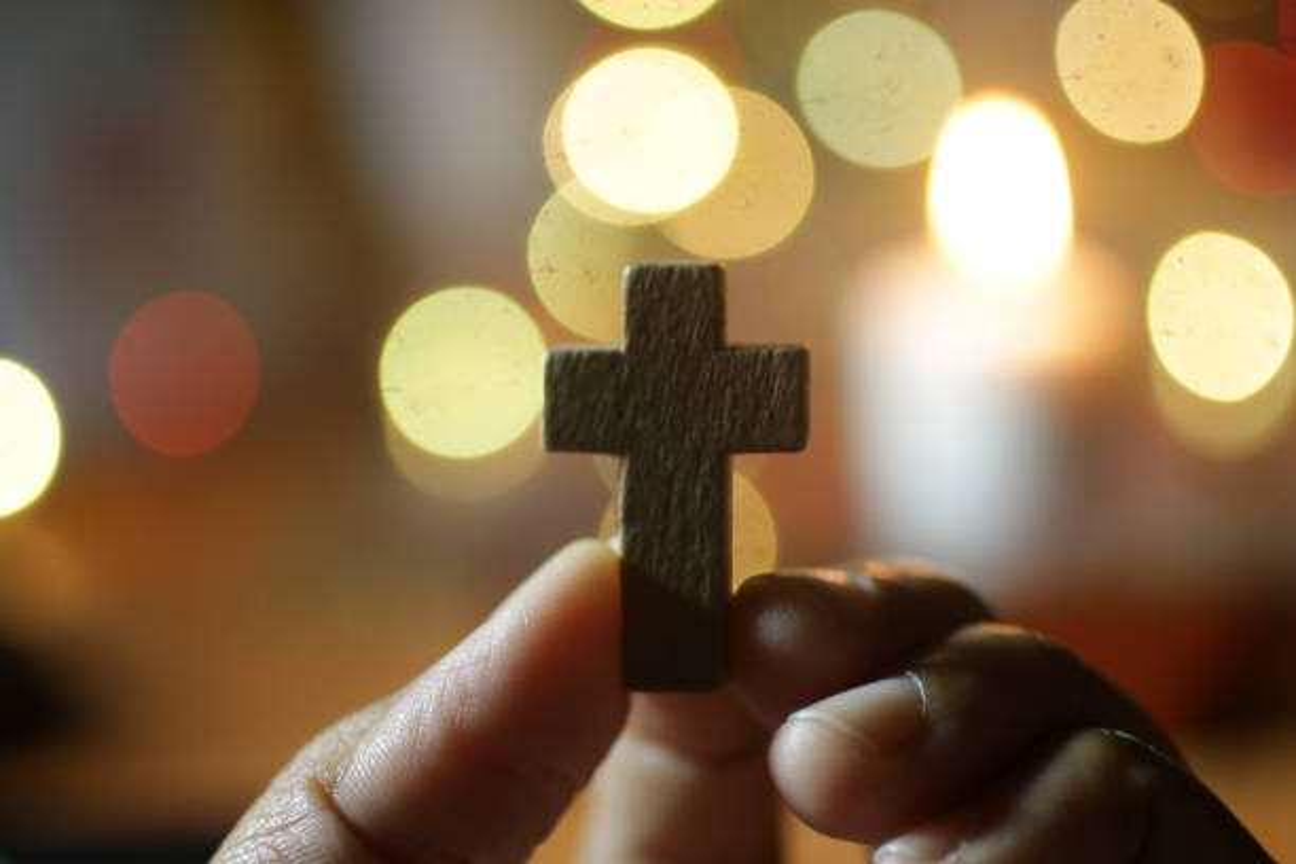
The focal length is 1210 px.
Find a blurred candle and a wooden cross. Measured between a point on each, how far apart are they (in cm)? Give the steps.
Blurred candle: pixel (973, 350), depth ~ 25.7 cm
Wooden cross: pixel (676, 456), depth ~ 9.8 cm
Difference in the image plane ~ 6.9 cm
Depth difference = 25.7 - 9.8 = 15.9 cm
Distance = sqrt(difference in the image plane**2 + depth difference**2) = sqrt(6.9**2 + 15.9**2) = 17.3 cm
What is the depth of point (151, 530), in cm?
25.2
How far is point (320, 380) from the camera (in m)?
0.263
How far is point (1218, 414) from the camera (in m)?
0.241
